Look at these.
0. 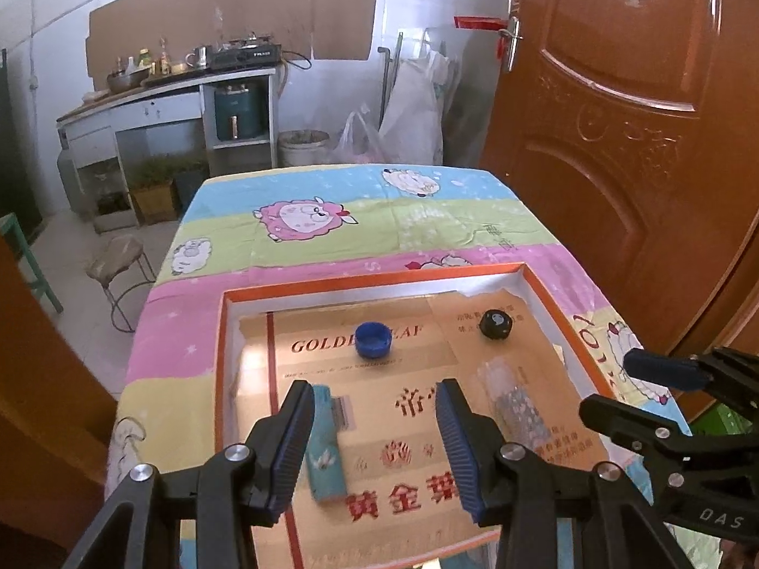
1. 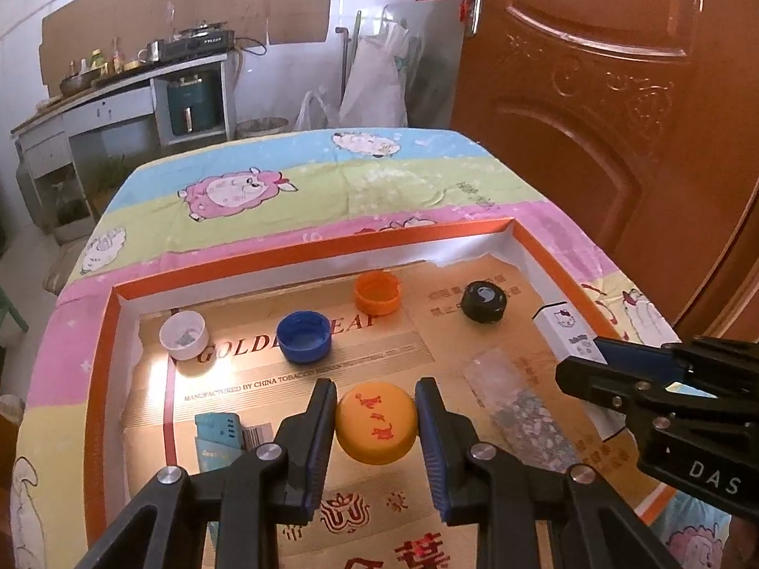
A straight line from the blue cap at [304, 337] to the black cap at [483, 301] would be 112 millimeters long.
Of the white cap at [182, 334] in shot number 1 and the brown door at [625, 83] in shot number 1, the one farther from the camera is the brown door.
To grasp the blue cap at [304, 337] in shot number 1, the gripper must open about 31 millimeters.
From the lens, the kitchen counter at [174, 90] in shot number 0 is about 1074 millimeters away.
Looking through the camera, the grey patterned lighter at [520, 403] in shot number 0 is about 224 millimeters away.
